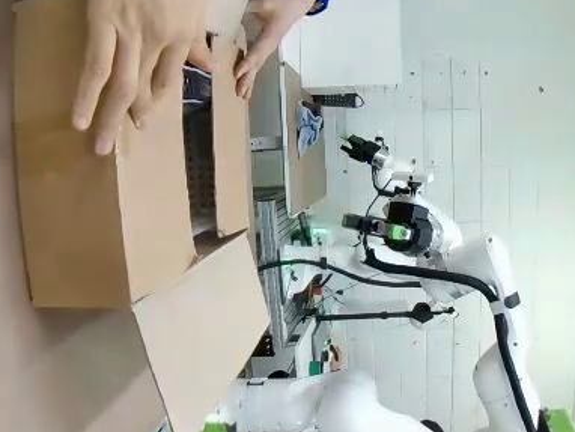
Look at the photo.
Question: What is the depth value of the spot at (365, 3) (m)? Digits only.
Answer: 2.215

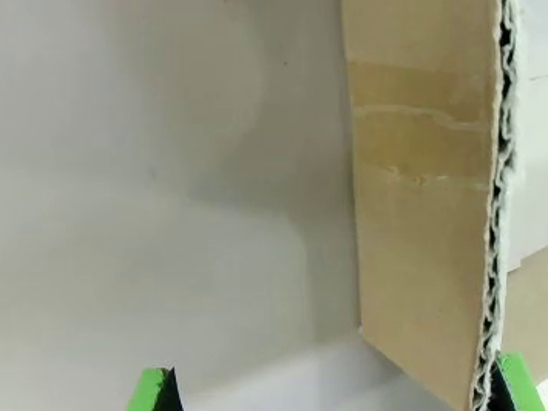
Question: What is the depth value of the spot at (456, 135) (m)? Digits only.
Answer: 0.193

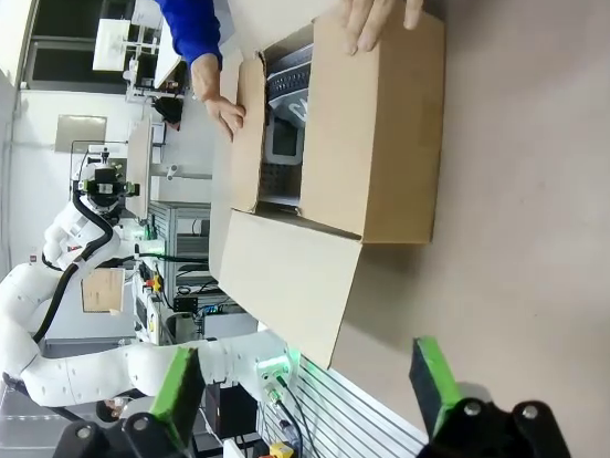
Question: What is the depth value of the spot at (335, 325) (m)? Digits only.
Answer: 0.376

